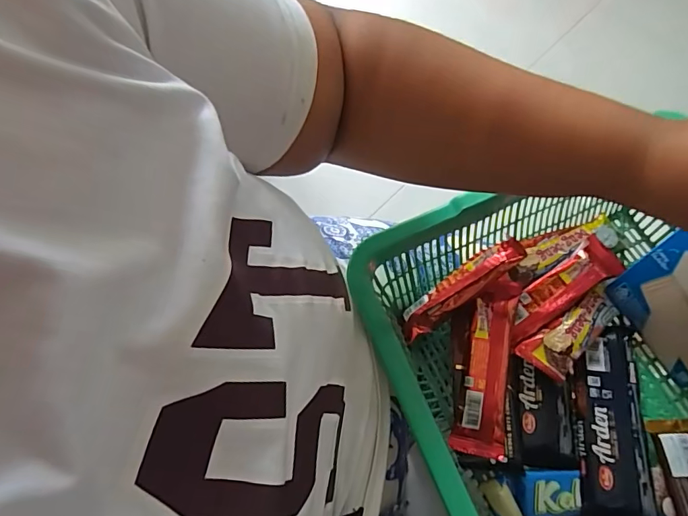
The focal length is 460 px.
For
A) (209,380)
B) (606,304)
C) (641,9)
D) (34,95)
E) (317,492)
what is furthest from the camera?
(641,9)

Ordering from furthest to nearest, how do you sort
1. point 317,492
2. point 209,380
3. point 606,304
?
point 606,304 → point 317,492 → point 209,380

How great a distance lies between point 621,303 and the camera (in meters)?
0.417

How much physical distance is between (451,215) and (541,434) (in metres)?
0.210

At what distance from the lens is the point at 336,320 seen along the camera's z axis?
0.796ft

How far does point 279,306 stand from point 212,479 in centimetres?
7.1

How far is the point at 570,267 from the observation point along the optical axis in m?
0.430

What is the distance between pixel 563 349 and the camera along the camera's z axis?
0.399 m

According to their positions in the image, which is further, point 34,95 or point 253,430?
point 253,430

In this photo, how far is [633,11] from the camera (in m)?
1.457

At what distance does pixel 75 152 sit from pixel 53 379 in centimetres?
7.2

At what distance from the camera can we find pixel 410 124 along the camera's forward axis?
285 mm

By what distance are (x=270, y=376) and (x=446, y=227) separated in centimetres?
25.0

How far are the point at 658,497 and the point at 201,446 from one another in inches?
15.13

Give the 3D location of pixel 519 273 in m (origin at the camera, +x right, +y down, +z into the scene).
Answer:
(0.171, 0.015, 0.435)

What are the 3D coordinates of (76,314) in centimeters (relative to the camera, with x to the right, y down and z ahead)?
(-8.3, 1.8, 15.2)

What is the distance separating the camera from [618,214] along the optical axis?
479 millimetres

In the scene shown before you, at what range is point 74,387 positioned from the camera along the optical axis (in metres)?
0.151

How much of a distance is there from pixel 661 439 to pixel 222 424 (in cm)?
38.1

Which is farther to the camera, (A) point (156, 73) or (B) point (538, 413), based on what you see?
(B) point (538, 413)

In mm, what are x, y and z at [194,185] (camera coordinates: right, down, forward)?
(-56, -27, 181)

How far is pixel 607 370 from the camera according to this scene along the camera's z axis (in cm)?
40.5

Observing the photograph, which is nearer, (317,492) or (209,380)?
(209,380)
